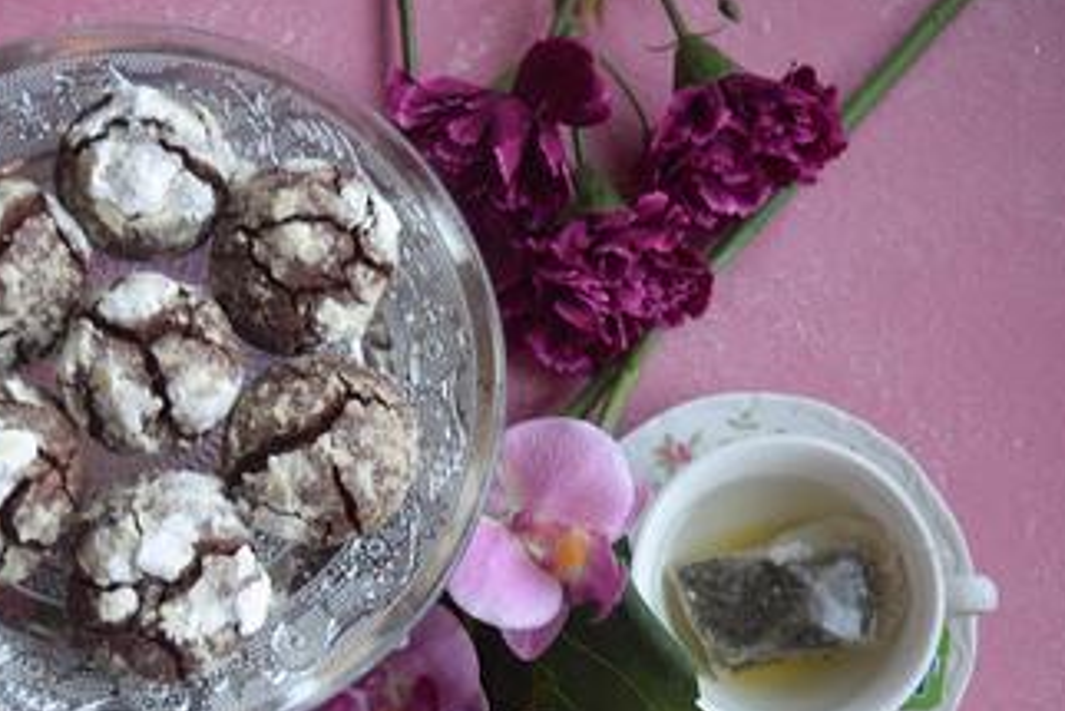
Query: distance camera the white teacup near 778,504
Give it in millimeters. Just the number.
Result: 1022
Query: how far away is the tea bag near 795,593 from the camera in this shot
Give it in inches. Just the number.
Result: 39.5
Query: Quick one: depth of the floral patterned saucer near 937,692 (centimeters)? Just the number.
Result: 102.0
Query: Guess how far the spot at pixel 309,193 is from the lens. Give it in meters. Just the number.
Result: 0.920
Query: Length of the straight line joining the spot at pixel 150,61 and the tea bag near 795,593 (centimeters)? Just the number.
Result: 27.7
